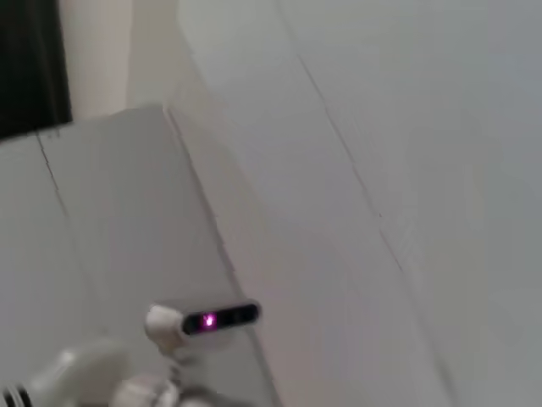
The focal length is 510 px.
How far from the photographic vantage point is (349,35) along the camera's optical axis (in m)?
0.591

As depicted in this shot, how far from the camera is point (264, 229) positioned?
1000mm

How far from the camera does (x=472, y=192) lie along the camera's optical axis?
1.682ft

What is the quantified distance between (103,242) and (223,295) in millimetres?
315

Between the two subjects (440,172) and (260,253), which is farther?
(260,253)

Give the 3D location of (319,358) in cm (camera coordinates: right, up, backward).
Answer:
(8.0, -28.7, -96.5)

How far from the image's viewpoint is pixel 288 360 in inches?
43.65

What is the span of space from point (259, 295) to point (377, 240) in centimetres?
50.1

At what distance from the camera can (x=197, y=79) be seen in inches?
40.98

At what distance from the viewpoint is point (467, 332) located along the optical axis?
0.590m

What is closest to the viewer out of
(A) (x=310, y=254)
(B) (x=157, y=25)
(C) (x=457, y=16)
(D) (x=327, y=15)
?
(C) (x=457, y=16)

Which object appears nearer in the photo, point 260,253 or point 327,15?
point 327,15

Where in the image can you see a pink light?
(207, 319)

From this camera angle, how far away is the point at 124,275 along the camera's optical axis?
1219 mm

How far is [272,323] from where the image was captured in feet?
3.672

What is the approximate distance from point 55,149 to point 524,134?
3.723 feet

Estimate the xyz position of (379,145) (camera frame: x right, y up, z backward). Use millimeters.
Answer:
(123, 71, -614)

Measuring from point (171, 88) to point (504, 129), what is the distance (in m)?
0.884
